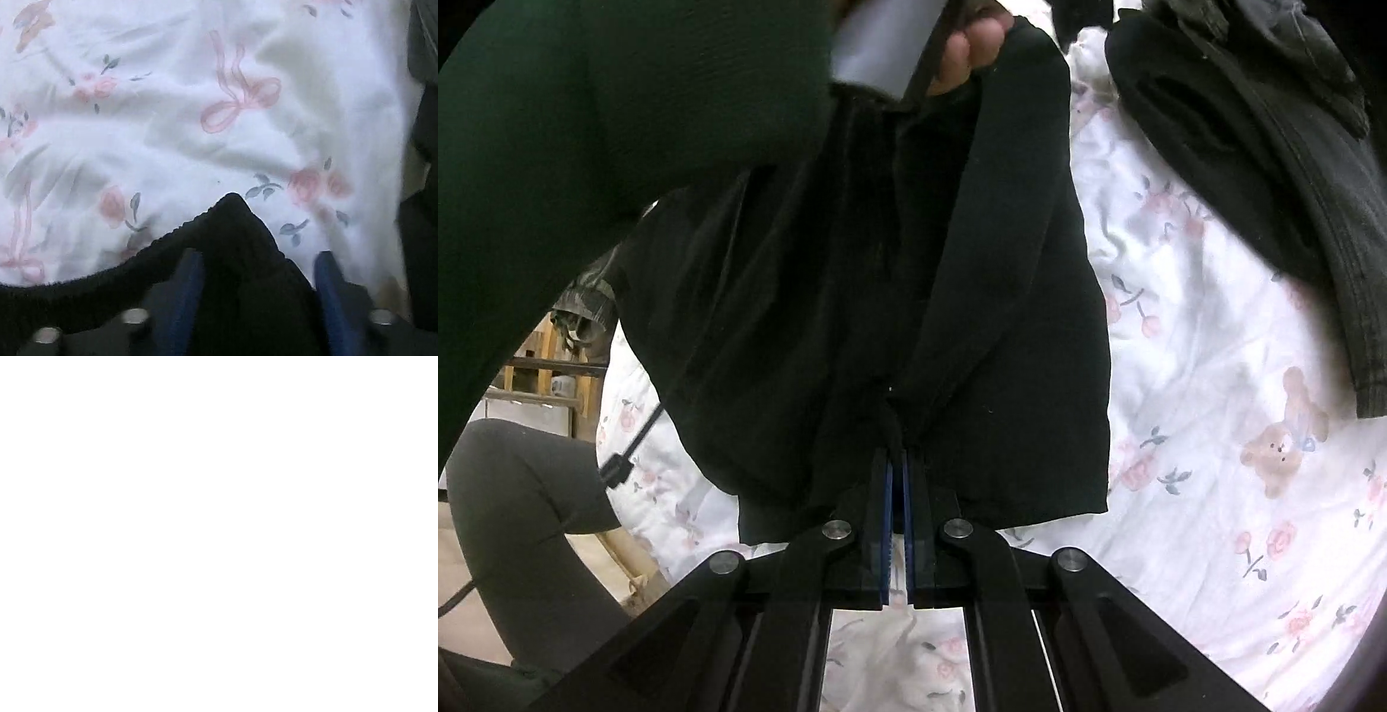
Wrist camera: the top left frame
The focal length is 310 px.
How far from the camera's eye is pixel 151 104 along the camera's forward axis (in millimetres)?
165

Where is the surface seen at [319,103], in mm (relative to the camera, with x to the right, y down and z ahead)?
(47, -36, 138)

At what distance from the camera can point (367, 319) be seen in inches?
2.94

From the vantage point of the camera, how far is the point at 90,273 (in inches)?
6.06

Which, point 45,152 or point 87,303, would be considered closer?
point 87,303

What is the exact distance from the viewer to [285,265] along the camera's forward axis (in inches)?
4.94

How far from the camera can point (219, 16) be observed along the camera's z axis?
0.541 feet

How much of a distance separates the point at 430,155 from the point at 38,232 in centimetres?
21.4

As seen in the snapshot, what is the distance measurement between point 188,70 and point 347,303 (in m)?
0.139

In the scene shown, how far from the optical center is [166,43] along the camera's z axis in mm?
170

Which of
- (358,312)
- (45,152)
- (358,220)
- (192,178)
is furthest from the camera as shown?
(45,152)

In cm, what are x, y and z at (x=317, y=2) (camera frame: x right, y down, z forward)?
(5.2, -9.9, 14.6)

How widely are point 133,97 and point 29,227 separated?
10.6 centimetres

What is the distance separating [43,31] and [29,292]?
193mm

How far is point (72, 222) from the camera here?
0.535 feet

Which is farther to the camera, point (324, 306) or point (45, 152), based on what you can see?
point (45, 152)

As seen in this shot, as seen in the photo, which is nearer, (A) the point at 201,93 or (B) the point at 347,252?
(B) the point at 347,252

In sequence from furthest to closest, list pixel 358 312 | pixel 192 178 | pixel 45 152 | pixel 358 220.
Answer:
pixel 45 152
pixel 192 178
pixel 358 220
pixel 358 312

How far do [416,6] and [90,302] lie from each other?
0.233m

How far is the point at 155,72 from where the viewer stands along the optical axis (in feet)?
0.551

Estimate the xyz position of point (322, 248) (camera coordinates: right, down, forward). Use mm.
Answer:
(47, 32, 131)

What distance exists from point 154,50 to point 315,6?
0.097m

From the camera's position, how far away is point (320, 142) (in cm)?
13.7
